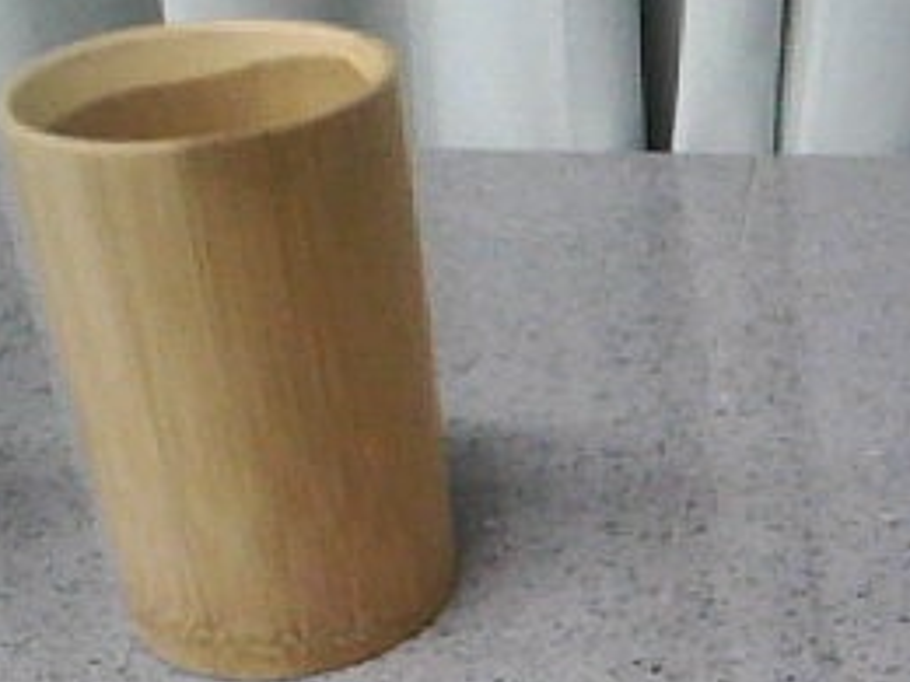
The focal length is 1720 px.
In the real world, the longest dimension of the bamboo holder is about 15 cm.
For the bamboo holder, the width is 7 cm.
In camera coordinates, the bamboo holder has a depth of 33 cm.
